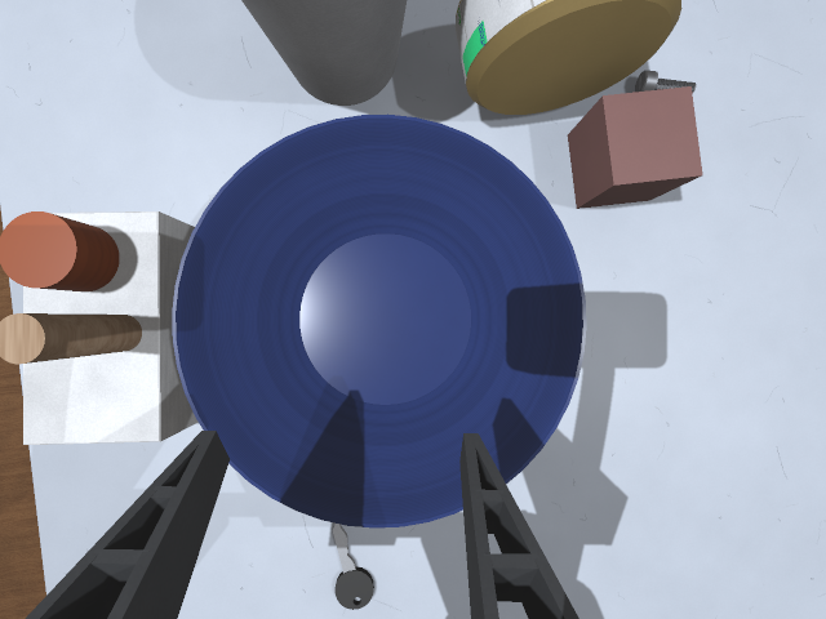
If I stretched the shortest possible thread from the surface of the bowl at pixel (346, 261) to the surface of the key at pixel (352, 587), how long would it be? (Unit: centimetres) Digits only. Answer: 4.4
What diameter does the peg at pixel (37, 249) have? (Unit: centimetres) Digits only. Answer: 2.8
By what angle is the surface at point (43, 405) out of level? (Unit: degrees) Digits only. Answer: 0
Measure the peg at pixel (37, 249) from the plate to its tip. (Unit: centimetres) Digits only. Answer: 2.3
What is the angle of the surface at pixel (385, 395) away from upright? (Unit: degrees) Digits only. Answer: 90
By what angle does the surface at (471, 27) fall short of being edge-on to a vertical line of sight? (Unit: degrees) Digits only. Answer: 17
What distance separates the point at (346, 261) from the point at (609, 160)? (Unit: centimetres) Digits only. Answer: 13.0
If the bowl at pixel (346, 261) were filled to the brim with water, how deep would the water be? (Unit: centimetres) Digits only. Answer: 4.3
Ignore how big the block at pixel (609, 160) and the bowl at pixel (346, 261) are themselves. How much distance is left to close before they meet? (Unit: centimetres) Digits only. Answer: 3.1
